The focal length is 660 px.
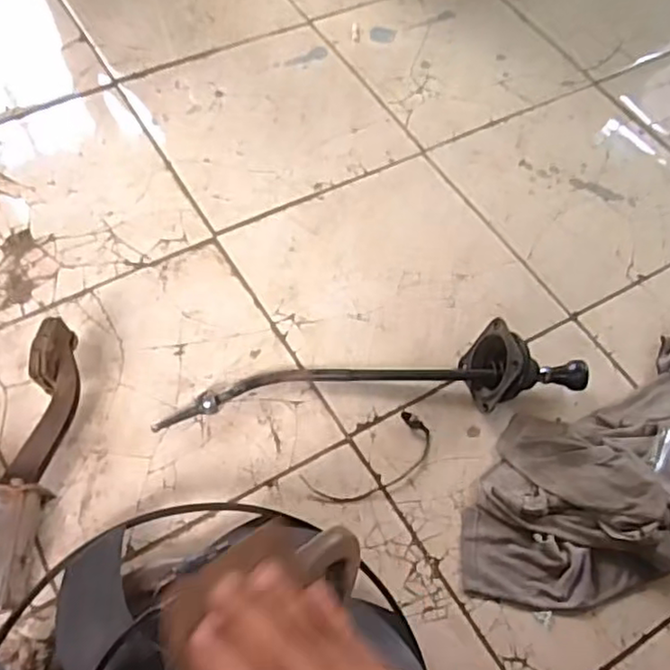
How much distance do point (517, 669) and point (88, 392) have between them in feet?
2.130

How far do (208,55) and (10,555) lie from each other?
3.025ft

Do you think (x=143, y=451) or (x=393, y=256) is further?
(x=393, y=256)

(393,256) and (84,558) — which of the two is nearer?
(84,558)

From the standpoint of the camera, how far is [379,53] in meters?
1.265

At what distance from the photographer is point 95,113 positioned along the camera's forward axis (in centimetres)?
116.6

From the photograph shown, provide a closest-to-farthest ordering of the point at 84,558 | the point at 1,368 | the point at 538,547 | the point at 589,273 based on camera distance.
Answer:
the point at 84,558, the point at 538,547, the point at 1,368, the point at 589,273

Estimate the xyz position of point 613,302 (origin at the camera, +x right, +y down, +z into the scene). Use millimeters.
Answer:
(425, -46, 1006)

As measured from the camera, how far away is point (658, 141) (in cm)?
120.6

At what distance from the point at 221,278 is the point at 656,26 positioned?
0.991 metres

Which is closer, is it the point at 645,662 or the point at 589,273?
the point at 645,662

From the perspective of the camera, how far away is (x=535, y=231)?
1.076 meters

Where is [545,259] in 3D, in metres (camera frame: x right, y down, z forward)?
(0.331, -0.113, 1.047)

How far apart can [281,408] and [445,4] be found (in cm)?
90.4

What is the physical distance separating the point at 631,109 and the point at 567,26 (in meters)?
0.222

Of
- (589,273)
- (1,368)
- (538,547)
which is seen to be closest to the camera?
(538,547)

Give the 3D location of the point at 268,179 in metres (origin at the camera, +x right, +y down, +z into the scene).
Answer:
(-0.106, -0.246, 1.104)

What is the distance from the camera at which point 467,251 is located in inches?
41.30

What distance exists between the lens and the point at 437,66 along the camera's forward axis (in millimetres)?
1254

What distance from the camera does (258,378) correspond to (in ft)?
3.007

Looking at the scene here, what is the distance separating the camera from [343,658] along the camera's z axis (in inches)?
13.05

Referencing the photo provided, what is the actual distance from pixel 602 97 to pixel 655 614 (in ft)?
2.962

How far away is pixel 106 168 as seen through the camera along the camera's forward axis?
1106 mm
